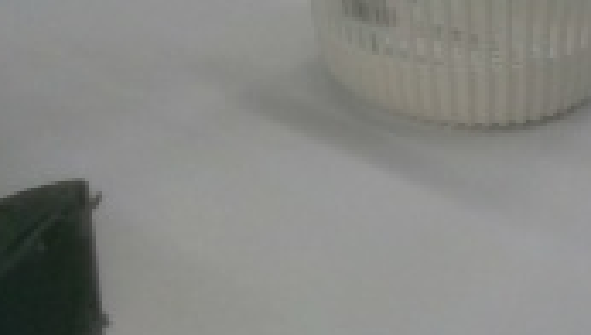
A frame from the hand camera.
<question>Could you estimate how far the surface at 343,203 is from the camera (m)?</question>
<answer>around 0.291m</answer>
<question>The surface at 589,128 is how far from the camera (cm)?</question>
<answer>around 31.0cm</answer>
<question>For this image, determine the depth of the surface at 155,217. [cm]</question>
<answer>around 30.0cm</answer>
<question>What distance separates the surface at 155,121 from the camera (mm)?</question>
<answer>around 364mm</answer>
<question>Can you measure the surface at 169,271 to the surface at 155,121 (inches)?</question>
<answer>around 4.4in</answer>
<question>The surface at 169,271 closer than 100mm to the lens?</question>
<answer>no</answer>
